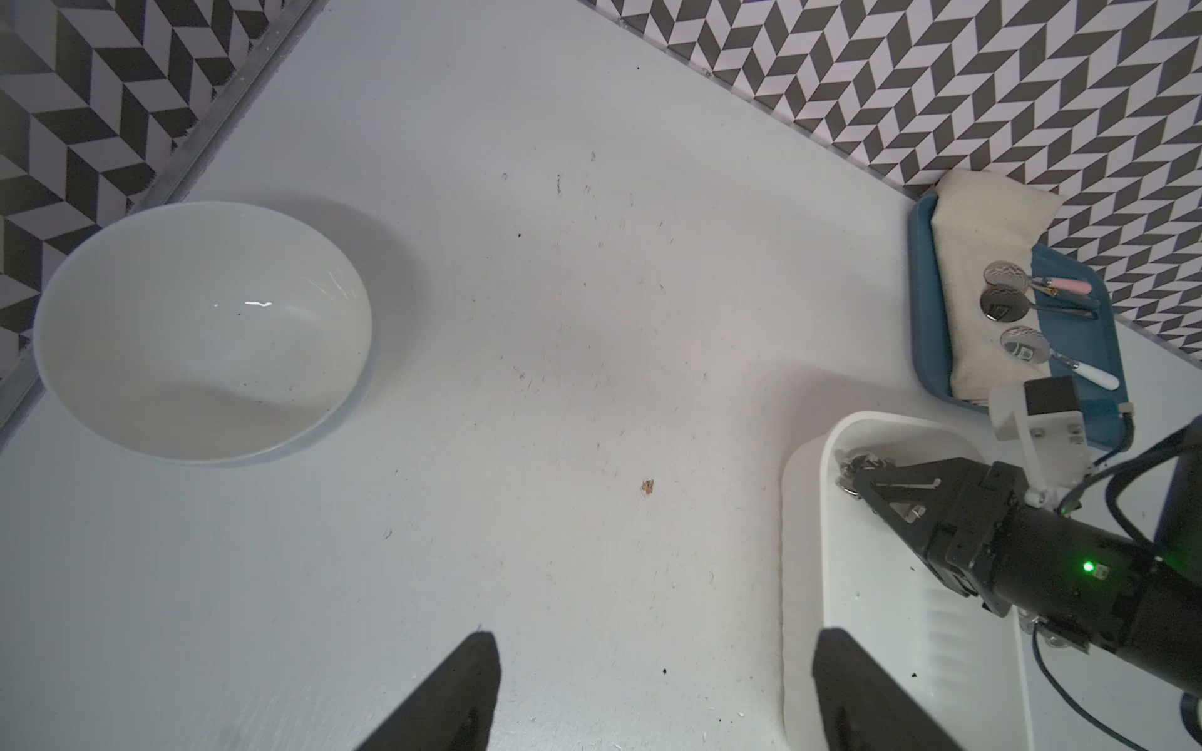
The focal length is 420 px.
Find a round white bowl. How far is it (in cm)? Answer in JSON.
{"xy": [202, 321], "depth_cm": 24.7}
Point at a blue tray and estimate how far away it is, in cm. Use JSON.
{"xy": [1087, 340], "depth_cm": 50.8}
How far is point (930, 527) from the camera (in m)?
0.266
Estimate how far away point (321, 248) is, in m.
0.240
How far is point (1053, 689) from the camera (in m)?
0.371
